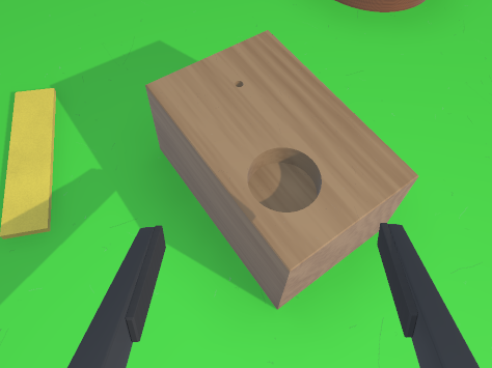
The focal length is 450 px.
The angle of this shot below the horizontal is 61°.
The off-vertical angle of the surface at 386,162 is 90°.
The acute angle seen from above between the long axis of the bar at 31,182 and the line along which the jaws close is 77°.
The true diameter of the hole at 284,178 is 3.2cm.
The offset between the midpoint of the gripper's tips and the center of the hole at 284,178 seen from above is 4.1cm.
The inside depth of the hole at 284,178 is 1.3cm.
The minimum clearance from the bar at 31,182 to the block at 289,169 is 5.8cm.
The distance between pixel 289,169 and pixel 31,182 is 13.9cm.
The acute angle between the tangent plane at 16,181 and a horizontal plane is 0°.
